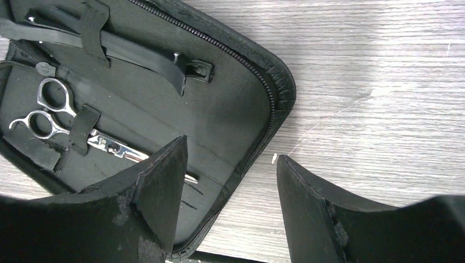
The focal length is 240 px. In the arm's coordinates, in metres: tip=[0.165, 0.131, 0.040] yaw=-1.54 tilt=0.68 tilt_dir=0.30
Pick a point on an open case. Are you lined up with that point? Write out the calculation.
Open case: at (230, 109)
Spot straight below the gripper: (236, 147)
Offset right in the picture ≈ -0.004 m
Offset up in the picture ≈ 0.028 m
Picture right, in the arm's axes = (cos(yaw), sin(yaw)) = (cos(-1.54), sin(-1.54)) = (0.031, -1.000)
Picture up, in the arm's axes = (-sin(yaw), cos(yaw)) = (1.000, 0.031)
Move = offset right · picture right + offset up · picture up = -0.004 · (0.031, -1.000) + 0.028 · (1.000, 0.031) = (0.028, 0.005) m
Goal = tip + move = (0.165, 0.131) + (0.028, 0.005) = (0.193, 0.136) m
Length of the move = √(0.028² + 0.005²) = 0.028 m
Lined up (within 0.02 m)? 0.028 ≥ 0.02, so no
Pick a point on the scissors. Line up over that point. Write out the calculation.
Scissors: at (103, 142)
Spot straight below the gripper: (236, 147)
Offset right in the picture ≈ -0.109 m
Offset up in the picture ≈ -0.002 m
Picture right, in the arm's axes = (cos(yaw), sin(yaw)) = (cos(-1.54), sin(-1.54)) = (0.031, -1.000)
Picture up, in the arm's axes = (-sin(yaw), cos(yaw)) = (1.000, 0.031)
Move = offset right · picture right + offset up · picture up = -0.109 · (0.031, -1.000) + (-0.002) · (1.000, 0.031) = (-0.005, 0.109) m
Goal = tip + move = (0.165, 0.131) + (-0.005, 0.109) = (0.160, 0.240) m
Length of the move = √((-0.005)² + 0.109²) = 0.109 m
Lined up already (within 0.02 m)? 0.109 ≥ 0.02, so no
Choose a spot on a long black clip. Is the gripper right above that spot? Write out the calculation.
Long black clip: at (137, 52)
Spot straight below the gripper: (236, 147)
Offset right in the picture ≈ -0.057 m
Offset up in the picture ≈ 0.065 m
Picture right, in the arm's axes = (cos(yaw), sin(yaw)) = (cos(-1.54), sin(-1.54)) = (0.031, -1.000)
Picture up, in the arm's axes = (-sin(yaw), cos(yaw)) = (1.000, 0.031)
Move = offset right · picture right + offset up · picture up = -0.057 · (0.031, -1.000) + 0.065 · (1.000, 0.031) = (0.063, 0.059) m
Goal = tip + move = (0.165, 0.131) + (0.063, 0.059) = (0.228, 0.190) m
Length of the move = √(0.063² + 0.059²) = 0.086 m
Lined up (within 0.02 m)? 0.086 ≥ 0.02, so no
